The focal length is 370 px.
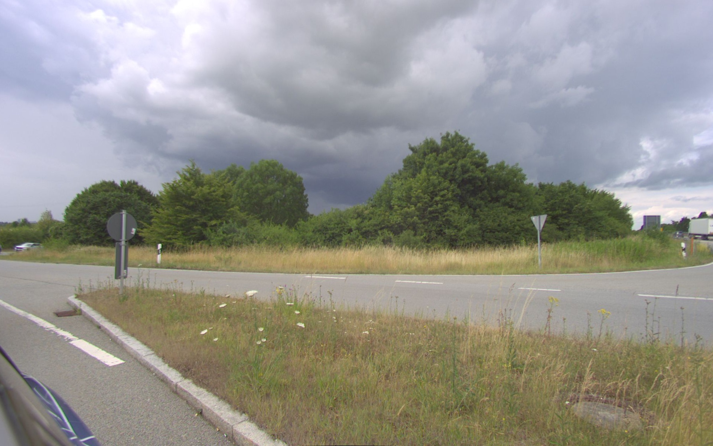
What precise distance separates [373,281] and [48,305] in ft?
25.8

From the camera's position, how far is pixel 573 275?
1300cm

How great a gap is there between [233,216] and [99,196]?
2117cm

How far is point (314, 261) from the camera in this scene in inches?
674

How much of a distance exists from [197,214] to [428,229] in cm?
1655

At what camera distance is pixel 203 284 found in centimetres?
1046

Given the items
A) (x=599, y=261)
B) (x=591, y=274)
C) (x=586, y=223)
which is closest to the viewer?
(x=591, y=274)

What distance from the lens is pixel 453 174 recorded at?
2936 centimetres

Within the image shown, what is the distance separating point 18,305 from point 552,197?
123 feet

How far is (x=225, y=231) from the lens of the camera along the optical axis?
1021 inches

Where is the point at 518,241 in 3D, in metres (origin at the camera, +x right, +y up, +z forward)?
(12.22, -1.43, 27.08)

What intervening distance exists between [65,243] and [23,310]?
3803 cm

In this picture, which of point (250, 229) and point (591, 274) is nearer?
point (591, 274)

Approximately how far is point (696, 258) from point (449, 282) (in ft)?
47.7

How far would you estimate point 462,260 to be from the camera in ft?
58.3

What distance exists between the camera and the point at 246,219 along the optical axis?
3134 centimetres

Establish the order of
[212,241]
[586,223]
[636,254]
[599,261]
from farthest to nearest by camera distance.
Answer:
[586,223]
[212,241]
[636,254]
[599,261]

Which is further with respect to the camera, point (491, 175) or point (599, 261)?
point (491, 175)

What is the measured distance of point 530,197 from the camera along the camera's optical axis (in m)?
29.6

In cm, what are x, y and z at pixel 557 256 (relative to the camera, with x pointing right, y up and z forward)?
(944, -155, 1693)

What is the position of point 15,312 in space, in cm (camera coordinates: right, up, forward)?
(-600, -157, 662)

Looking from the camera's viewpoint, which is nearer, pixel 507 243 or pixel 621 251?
pixel 621 251

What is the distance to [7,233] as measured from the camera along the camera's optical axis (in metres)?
65.0
